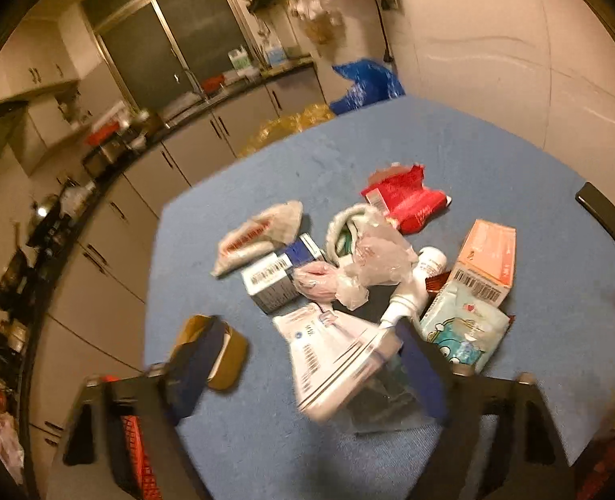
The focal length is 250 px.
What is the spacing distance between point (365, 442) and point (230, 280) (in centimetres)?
22.7

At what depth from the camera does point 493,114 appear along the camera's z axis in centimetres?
42.9

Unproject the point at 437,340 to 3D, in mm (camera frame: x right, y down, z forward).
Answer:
(81, 56, 131)

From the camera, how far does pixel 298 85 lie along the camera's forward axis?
4.384ft

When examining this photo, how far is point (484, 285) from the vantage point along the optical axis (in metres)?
0.14

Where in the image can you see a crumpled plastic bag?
[375, 258]

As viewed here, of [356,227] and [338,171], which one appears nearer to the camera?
[356,227]

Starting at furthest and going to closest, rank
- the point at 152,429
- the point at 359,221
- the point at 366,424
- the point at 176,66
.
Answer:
the point at 176,66 → the point at 359,221 → the point at 366,424 → the point at 152,429

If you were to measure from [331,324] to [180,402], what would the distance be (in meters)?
0.10

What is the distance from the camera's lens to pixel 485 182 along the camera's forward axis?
26.2 cm

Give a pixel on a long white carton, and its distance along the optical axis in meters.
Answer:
[331,358], 0.114 meters

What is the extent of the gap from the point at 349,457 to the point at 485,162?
1.325 feet

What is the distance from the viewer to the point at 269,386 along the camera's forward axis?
0.615 ft

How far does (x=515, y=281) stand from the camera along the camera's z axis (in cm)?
17.0

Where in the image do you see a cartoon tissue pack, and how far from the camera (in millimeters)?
(464, 334), 123 millimeters

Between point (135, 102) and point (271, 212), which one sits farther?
point (135, 102)

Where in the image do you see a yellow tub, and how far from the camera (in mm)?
[231, 358], 196 mm

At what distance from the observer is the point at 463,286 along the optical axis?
0.14m

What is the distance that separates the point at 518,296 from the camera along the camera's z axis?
0.16 metres

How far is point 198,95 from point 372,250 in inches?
81.54

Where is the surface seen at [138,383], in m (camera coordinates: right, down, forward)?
(-0.058, 0.045, 0.060)

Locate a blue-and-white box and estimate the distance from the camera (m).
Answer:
(275,274), 0.223 m
